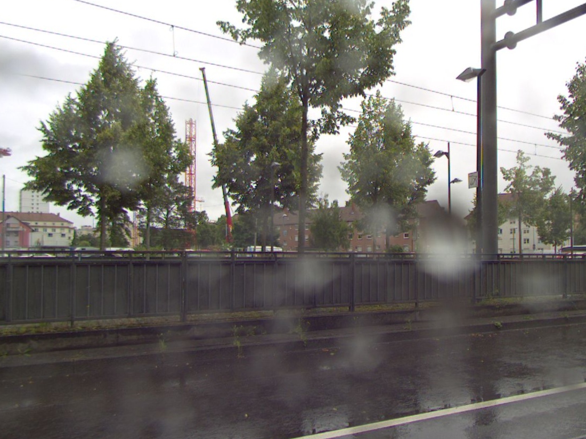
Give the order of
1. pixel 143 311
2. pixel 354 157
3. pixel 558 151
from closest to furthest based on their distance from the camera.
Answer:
pixel 143 311 → pixel 558 151 → pixel 354 157

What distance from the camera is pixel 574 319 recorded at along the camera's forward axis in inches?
410

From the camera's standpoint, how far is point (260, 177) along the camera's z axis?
31.7 m

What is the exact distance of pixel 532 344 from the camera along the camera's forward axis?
10.7 meters

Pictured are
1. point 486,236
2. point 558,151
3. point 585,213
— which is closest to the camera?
point 486,236

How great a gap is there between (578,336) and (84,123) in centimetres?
2510

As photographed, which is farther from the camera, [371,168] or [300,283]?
[371,168]

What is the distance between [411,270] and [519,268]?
113 inches

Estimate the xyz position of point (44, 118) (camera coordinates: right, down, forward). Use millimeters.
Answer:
(-12844, -5000, 27910)

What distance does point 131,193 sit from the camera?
101ft

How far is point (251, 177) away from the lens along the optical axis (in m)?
35.9

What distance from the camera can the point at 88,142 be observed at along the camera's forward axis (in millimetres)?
27638

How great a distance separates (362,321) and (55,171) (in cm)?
2409

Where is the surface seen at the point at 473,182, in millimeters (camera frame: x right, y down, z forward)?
(3659, -714, 10478)

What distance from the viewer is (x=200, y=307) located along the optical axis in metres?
7.40

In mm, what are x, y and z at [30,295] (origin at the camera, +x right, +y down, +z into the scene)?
(-3197, 897, 6493)

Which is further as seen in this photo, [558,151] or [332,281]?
[558,151]

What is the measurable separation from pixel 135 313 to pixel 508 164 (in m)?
27.2

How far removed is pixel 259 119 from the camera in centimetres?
3162

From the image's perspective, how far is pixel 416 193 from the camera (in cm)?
3734

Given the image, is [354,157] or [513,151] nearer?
[354,157]

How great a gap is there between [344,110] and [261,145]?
841 inches

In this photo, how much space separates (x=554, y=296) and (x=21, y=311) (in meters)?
10.0
